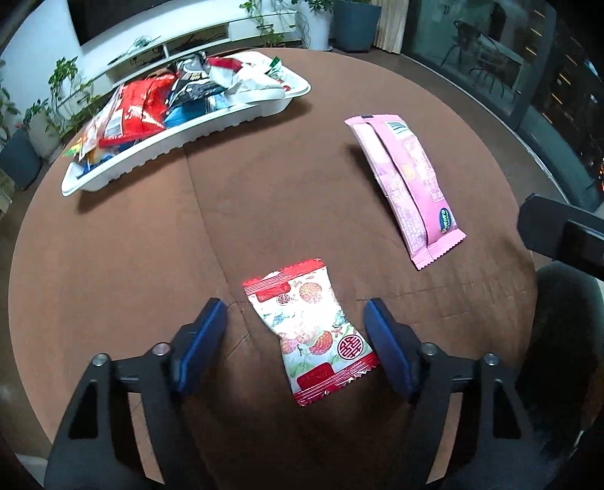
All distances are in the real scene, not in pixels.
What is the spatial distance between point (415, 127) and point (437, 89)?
2089 millimetres

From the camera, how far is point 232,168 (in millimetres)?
174

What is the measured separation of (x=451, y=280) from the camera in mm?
130

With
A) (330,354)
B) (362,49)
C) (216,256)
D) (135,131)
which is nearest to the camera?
(330,354)

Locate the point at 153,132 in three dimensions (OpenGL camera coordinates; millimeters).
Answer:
(-139, 106, -175)

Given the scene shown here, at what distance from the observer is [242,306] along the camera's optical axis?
124 millimetres

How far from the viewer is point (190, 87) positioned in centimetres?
16.8

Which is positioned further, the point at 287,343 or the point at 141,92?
the point at 141,92

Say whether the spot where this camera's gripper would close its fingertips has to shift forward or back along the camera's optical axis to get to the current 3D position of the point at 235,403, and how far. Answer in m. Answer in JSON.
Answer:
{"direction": "back", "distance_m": 0.031}

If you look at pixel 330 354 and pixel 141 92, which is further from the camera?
pixel 141 92

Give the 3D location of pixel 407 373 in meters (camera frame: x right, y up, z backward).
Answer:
(0.040, -0.048, -0.068)

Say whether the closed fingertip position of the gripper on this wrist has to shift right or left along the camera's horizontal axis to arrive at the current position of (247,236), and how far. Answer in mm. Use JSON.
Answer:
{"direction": "left", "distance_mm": 31}

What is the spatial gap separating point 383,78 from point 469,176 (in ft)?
0.661

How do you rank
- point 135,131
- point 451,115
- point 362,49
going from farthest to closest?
point 362,49
point 451,115
point 135,131

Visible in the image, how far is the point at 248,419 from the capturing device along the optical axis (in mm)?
95

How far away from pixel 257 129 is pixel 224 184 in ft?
0.235

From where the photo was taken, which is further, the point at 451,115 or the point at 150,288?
the point at 451,115

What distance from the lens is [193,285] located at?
0.130 metres

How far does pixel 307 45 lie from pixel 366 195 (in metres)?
2.359

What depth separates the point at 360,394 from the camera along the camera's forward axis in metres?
0.102

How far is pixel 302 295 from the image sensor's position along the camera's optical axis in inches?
4.93

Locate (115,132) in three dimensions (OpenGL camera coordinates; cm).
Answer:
(-18.4, 11.2, -16.1)

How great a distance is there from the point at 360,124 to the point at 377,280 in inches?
4.55

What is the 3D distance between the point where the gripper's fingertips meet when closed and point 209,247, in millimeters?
65

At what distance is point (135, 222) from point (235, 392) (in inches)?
5.66

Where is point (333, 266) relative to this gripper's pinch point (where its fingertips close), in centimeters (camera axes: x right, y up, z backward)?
(2.1, 2.1, -0.5)

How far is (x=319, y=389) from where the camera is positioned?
10.3 centimetres
